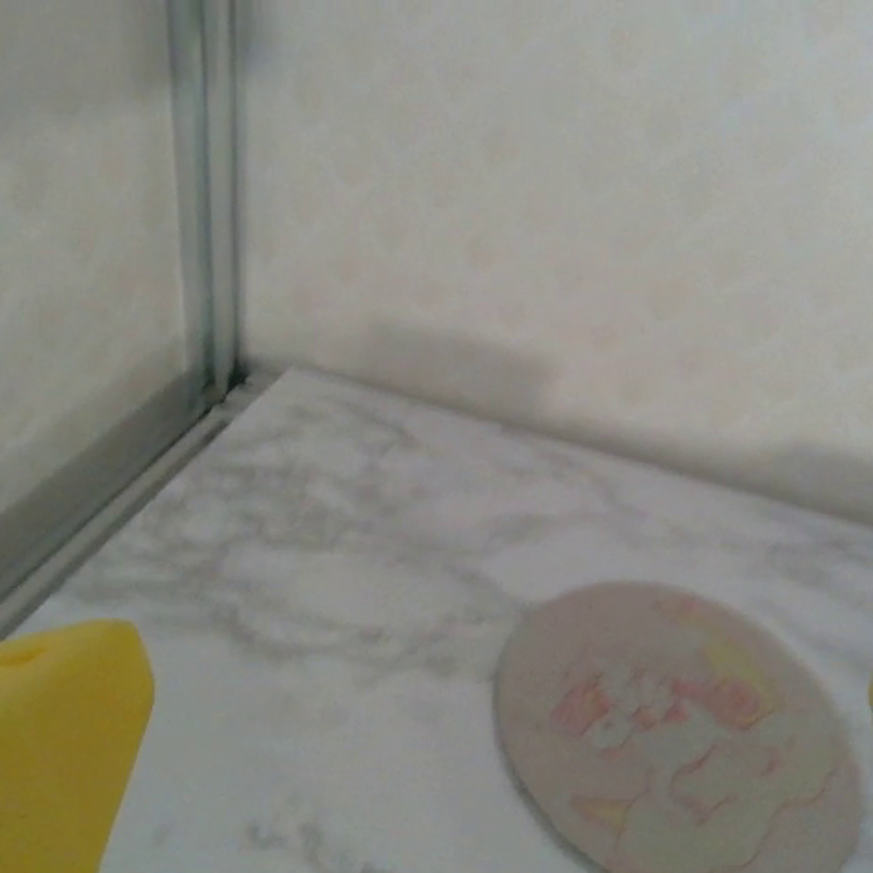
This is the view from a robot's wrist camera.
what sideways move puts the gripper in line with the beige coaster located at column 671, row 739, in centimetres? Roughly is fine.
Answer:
right by 8 centimetres
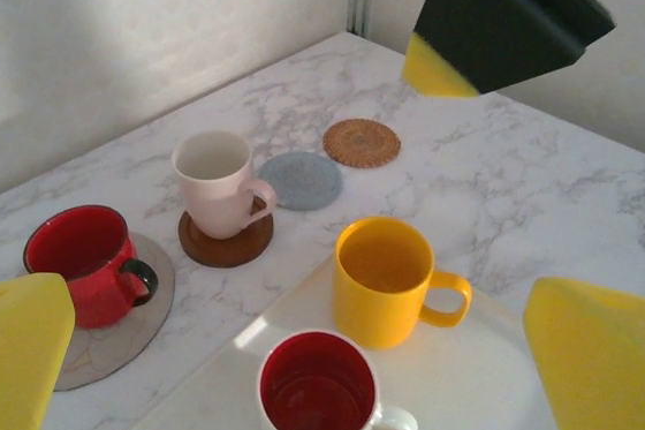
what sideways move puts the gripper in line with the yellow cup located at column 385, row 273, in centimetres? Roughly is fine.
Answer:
right by 8 centimetres
